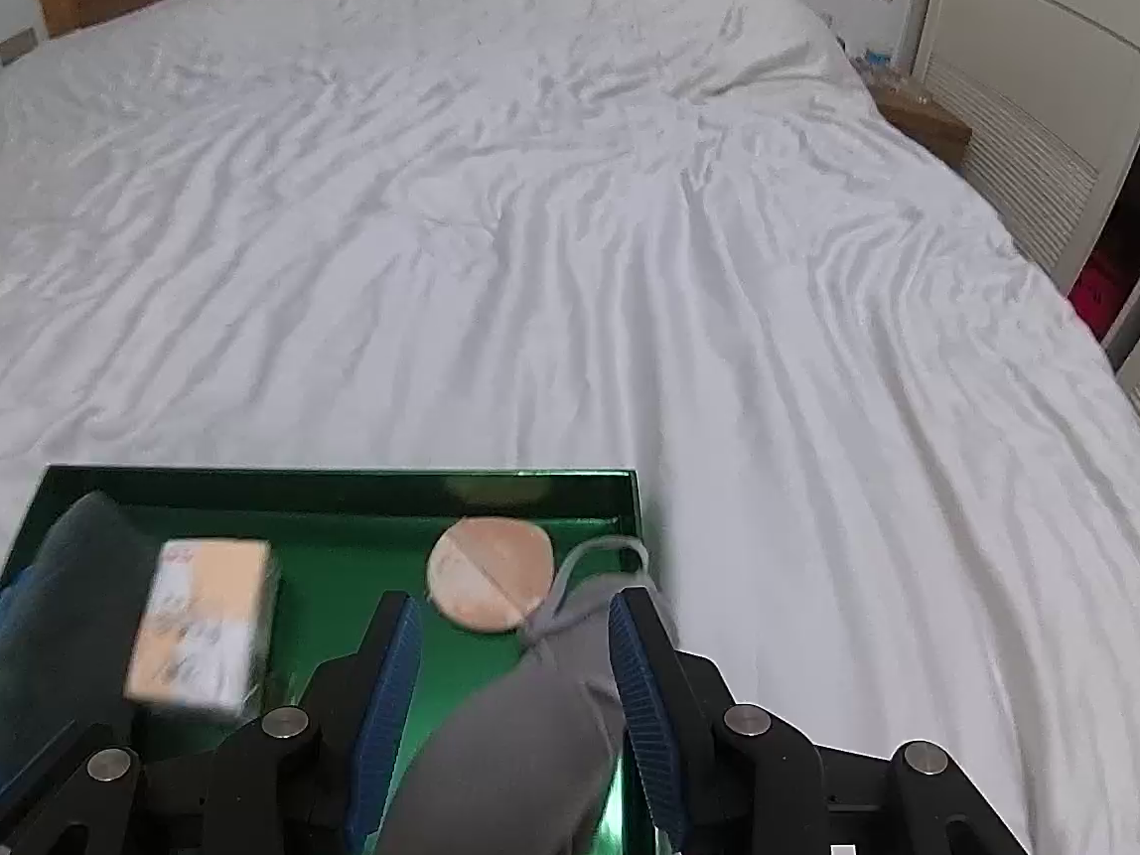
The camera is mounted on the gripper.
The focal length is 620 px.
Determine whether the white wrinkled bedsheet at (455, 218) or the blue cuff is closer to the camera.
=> Closer: the blue cuff
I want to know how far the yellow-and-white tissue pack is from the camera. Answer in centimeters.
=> Depth: 23.7 cm.
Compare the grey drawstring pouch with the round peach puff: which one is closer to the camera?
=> It looks like the grey drawstring pouch is nearer.
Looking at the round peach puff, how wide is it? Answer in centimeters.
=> roughly 5.9 cm
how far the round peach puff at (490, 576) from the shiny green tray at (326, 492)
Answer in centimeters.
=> My estimate is 9.0 cm.
